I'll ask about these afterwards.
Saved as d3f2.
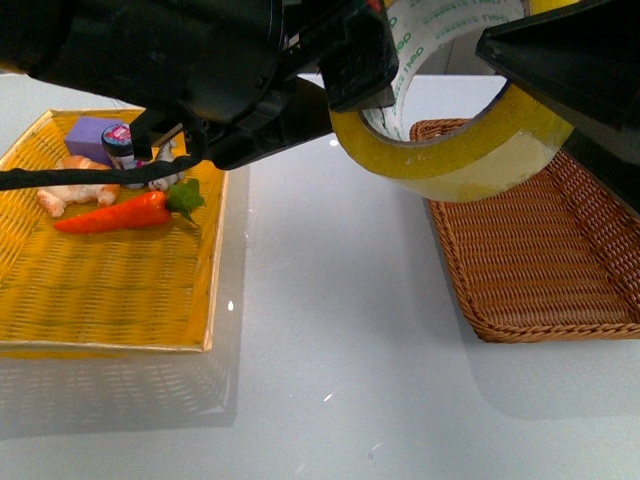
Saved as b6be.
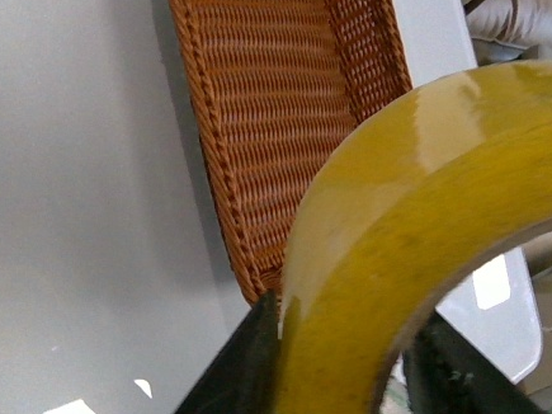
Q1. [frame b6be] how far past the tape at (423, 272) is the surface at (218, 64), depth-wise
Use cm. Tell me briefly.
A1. By about 35.1 cm.

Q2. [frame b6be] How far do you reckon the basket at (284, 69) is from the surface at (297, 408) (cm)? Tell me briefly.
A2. I get 41.7 cm.

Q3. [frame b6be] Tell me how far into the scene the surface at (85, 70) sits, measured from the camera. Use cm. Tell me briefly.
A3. Roughly 36.9 cm.

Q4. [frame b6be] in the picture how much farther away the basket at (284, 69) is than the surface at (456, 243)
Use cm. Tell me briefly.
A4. Looks like 39.6 cm.

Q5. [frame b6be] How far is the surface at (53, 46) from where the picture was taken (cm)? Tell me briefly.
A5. 36.0 cm.

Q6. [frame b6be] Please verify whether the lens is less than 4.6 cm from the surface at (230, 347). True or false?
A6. false

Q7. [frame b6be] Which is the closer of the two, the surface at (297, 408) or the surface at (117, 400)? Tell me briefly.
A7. The surface at (297, 408) is closest.

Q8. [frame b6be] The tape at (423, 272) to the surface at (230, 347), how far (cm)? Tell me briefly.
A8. Approximately 3.3 cm.

